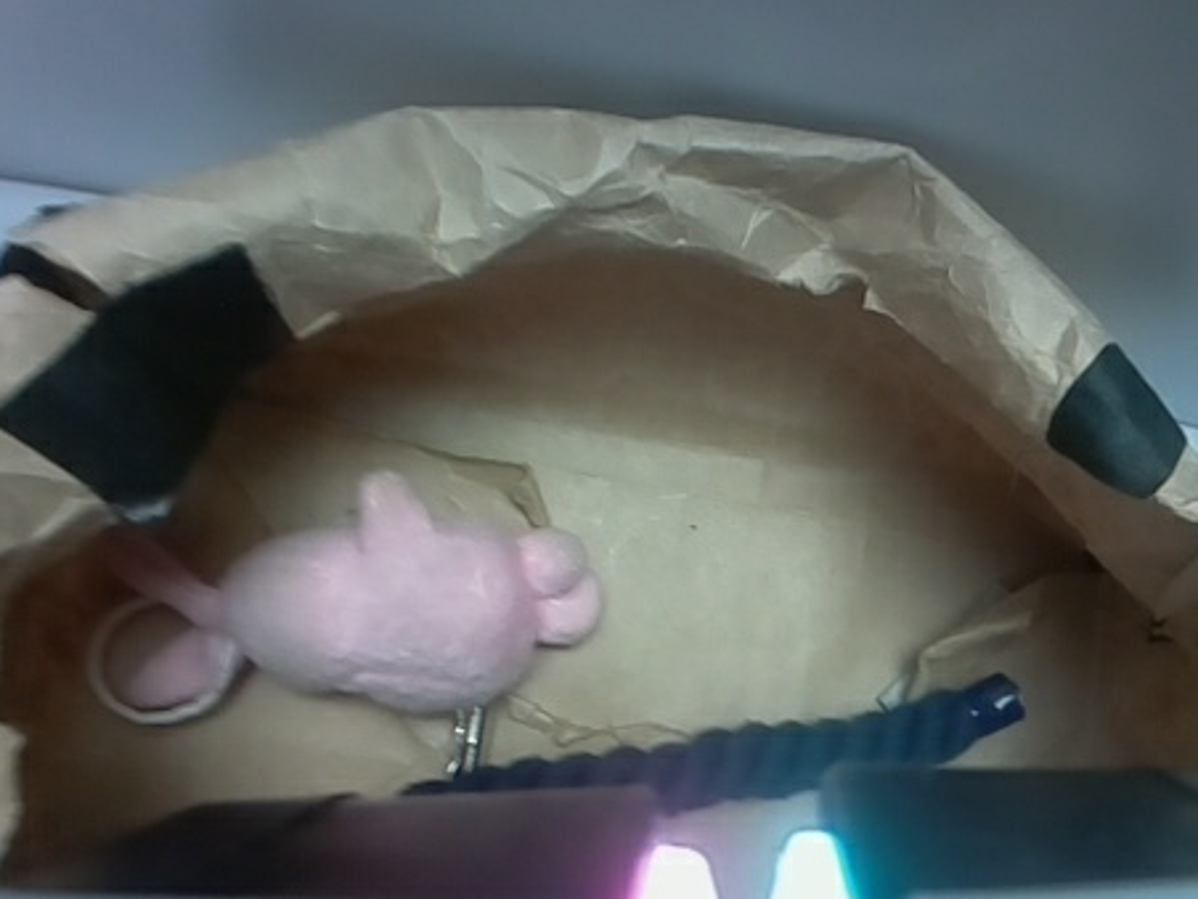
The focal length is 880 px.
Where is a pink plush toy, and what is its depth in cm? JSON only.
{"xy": [406, 611], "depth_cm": 17.4}
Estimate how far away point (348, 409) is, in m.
0.207
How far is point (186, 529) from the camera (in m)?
0.194
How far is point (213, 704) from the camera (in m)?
0.197
